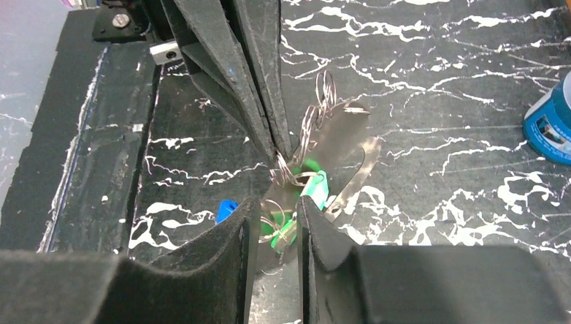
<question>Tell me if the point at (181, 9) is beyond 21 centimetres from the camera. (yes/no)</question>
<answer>No.</answer>
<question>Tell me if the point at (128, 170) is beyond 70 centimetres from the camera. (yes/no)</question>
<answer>No.</answer>
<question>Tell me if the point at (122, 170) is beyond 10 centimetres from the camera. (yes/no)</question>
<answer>Yes.</answer>
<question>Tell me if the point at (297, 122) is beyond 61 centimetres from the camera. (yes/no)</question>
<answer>No.</answer>
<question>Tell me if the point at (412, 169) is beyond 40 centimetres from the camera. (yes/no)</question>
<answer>No.</answer>
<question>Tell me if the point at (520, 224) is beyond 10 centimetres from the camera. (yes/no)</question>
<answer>Yes.</answer>
